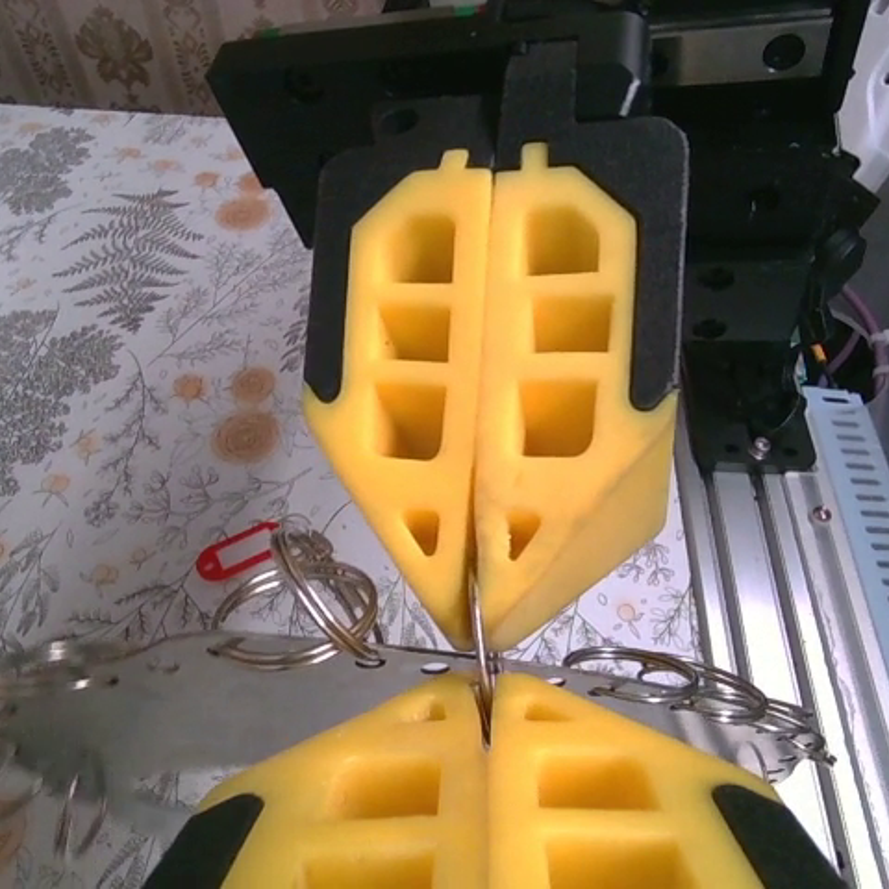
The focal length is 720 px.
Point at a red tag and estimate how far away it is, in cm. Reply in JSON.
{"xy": [210, 565], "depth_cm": 37.5}
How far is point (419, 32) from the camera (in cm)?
11.2
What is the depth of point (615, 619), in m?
0.369
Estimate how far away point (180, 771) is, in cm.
31.5
